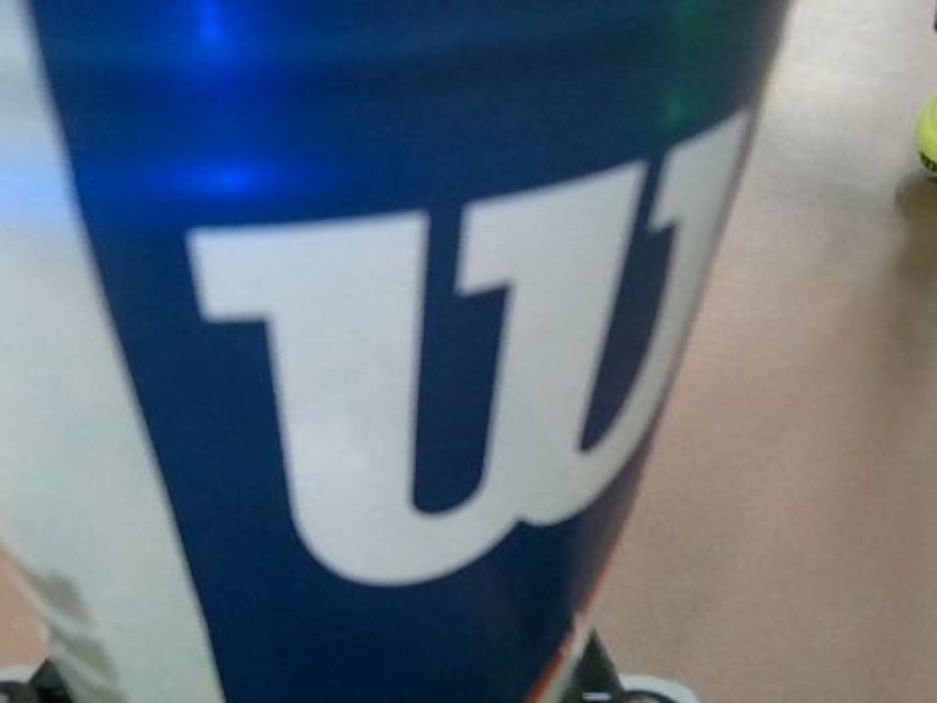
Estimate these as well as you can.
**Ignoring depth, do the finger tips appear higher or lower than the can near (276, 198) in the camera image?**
In the camera image, the finger tips appear lower than the can near (276, 198).

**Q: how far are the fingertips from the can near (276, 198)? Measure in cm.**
The gap is 12.5 centimeters.

